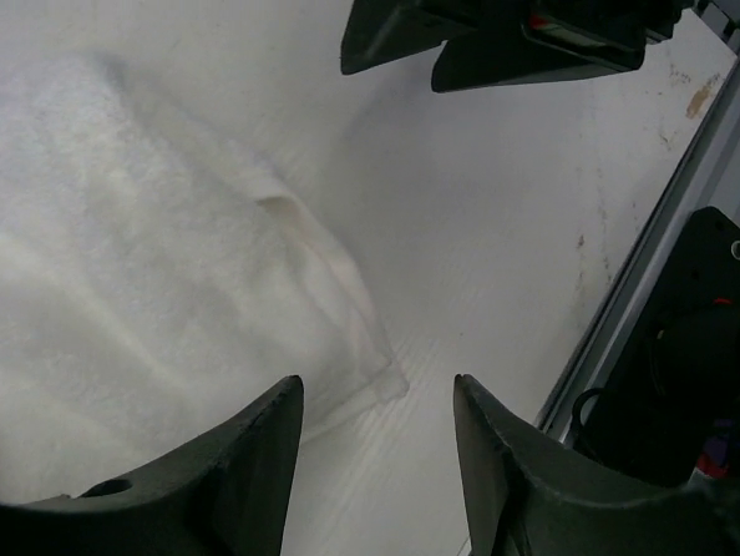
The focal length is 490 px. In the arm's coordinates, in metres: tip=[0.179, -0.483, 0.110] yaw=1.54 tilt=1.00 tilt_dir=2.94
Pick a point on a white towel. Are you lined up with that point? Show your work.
White towel: pixel (172, 283)
Where the gripper would land if lowered straight down: (338, 378)
Gap right in the image ≈ -0.078 m
Gap up in the image ≈ 0.044 m
Image right, in the arm's axes = (cos(yaw), sin(yaw)) = (cos(1.54), sin(1.54)) = (0.031, 1.000)
Image up, in the arm's axes = (-sin(yaw), cos(yaw)) = (-1.000, 0.031)
Move = gap right · image right + gap up · image up = -0.078 · (0.031, 1.000) + 0.044 · (-1.000, 0.031) = (-0.046, -0.077) m
Target = tip + move = (0.179, -0.483) + (-0.046, -0.077) = (0.133, -0.560) m
Distance to move = √((-0.046)² + (-0.077)²) = 0.090 m
Lined up (within 0.02 m)? 0.090 ≥ 0.02, so no
